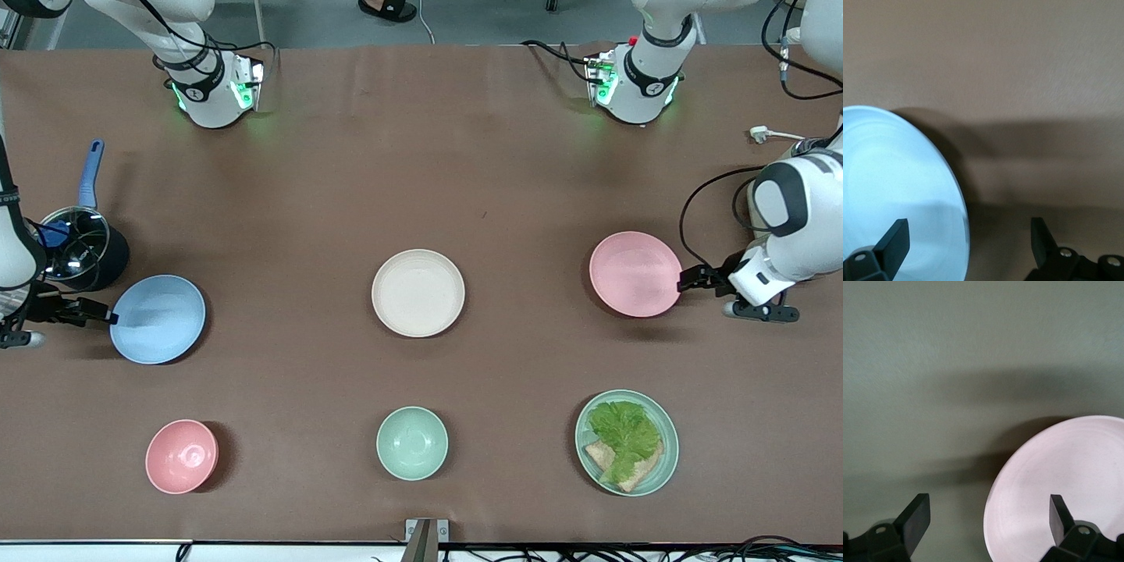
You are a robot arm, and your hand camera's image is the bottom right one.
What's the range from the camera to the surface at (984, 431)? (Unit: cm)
It's about 21.8 cm away.
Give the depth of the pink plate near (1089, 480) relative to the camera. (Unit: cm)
About 23.4 cm.
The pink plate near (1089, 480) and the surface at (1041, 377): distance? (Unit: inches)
They're about 4.9 in apart.
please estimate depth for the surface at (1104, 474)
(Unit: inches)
9.2 in.
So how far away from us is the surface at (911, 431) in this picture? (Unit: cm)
Its depth is about 21.3 cm.
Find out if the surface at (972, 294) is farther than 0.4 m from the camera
No.
